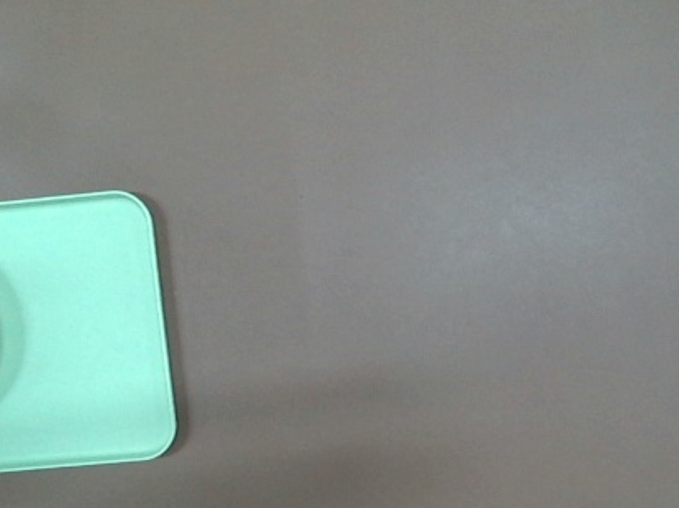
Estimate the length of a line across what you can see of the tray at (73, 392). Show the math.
Physical size ≈ 26.5 cm
Edge pixels: (4, 203), (28, 468)
Apparent size = √((28 − 4)² + (468 − 203)²) = 266 px
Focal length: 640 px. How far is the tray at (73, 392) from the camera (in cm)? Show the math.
Depth = focal length × physical size / apparent size = 640 × 26.5 / 266 = 63.8 cm
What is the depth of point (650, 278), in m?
0.617
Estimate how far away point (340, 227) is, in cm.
62.0
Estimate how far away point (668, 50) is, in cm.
59.9
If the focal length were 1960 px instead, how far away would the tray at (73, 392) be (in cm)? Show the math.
Depth = focal length × physical size / apparent size = 1960 × 26.5 / 266 = 195.3 cm
